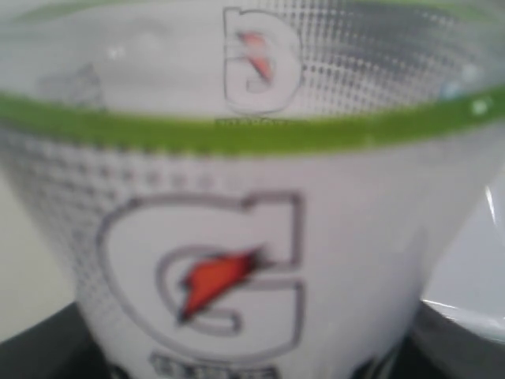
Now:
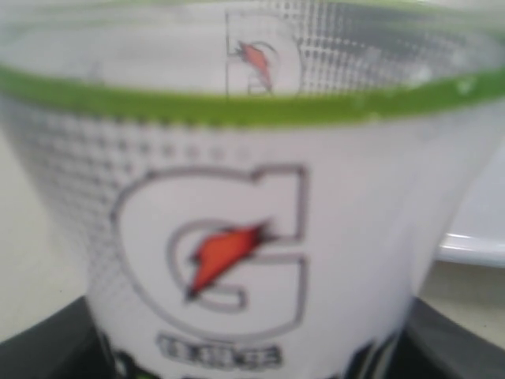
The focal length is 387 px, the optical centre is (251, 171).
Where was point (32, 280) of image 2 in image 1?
[51, 308]
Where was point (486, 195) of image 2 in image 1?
[480, 276]
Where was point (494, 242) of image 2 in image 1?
[486, 320]
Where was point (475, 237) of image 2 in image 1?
[469, 314]
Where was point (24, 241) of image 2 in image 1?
[47, 269]
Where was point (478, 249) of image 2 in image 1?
[472, 326]
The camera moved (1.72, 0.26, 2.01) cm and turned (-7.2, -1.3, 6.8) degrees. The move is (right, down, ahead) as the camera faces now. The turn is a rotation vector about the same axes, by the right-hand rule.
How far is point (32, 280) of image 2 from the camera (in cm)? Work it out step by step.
In image 1: (51, 308)
Lens distortion: small
Corrected for the turn = (51, 308) rotated by (7.2, 1.3, -6.8) degrees = (83, 275)
Disparity in x = 83 - 32 = 51 px
Pixels from centre = 83 - 251 = -168 px
Depth = (focal length * move right - pixels from centre * move ahead) / disparity = (387 * 1.72 - (-168) * 2.01) / 51 = (665.64 - (-337.68)) / 51 = 1003.32 / 51 = 19.7 cm
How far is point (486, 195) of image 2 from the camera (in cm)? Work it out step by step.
In image 1: (480, 276)
Lens distortion: small
Corrected for the turn = (480, 276) rotated by (7.2, 1.3, -6.8) degrees = (495, 199)
Disparity in x = 495 - 486 = 9 px, too small to triangulate
Estimated depth: about 19.9 cm
